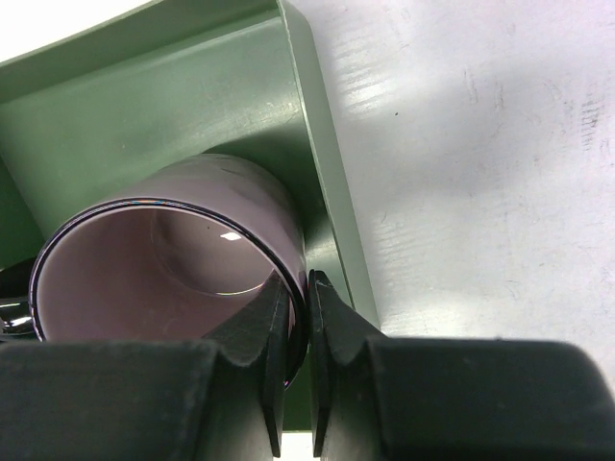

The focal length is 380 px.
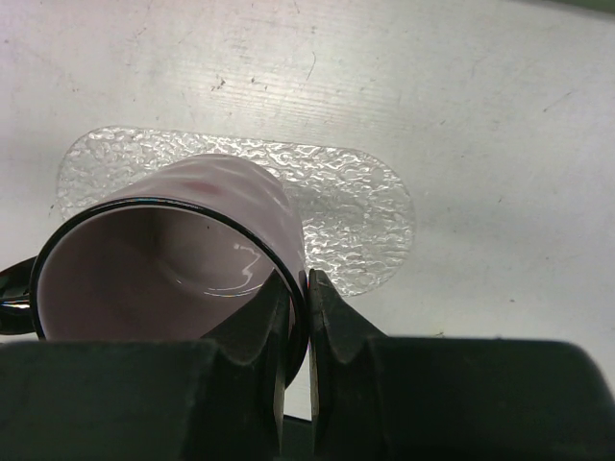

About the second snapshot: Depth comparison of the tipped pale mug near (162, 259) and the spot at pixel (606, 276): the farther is the spot at pixel (606, 276).
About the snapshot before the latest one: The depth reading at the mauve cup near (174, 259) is 18.0 cm.
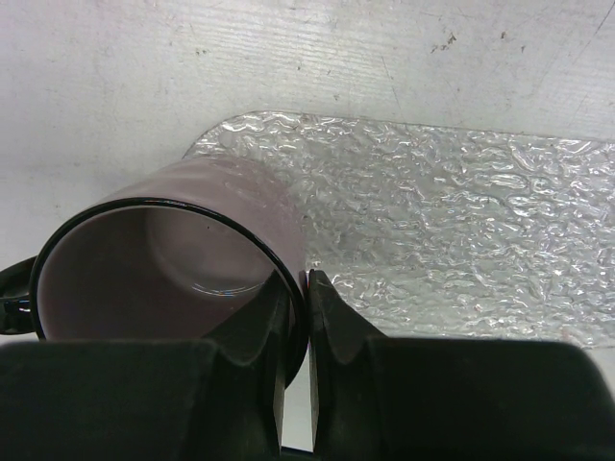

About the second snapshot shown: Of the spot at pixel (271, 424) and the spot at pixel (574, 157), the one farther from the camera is the spot at pixel (574, 157).
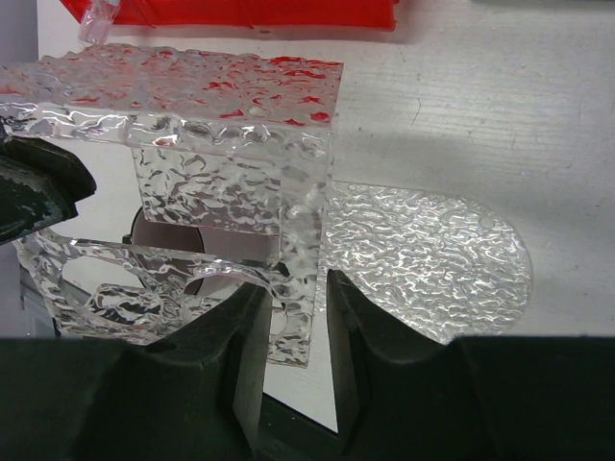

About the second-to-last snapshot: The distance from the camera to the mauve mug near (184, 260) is 17.7 cm.
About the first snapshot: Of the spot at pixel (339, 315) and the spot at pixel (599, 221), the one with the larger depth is the spot at pixel (599, 221).
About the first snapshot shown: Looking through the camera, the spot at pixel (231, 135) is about 18.6 cm away.
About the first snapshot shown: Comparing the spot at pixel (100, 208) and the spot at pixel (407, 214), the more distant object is the spot at pixel (407, 214).
